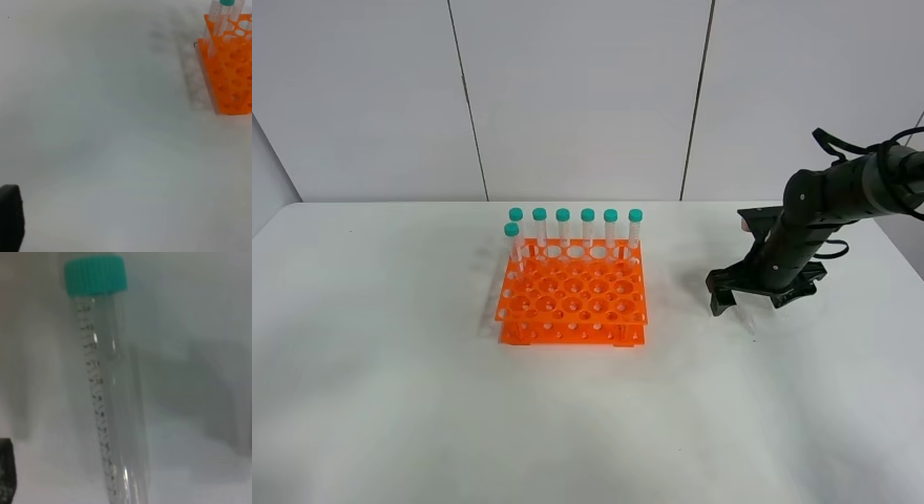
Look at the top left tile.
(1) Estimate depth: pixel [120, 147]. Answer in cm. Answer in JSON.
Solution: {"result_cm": 43.1}
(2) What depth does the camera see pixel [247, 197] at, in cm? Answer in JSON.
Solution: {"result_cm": 10.8}
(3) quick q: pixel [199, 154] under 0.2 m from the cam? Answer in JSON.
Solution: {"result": false}
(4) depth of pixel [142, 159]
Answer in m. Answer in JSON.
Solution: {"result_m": 0.420}
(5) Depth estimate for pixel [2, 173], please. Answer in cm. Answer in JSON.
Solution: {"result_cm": 40.1}
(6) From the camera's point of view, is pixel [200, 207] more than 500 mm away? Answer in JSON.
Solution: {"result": false}
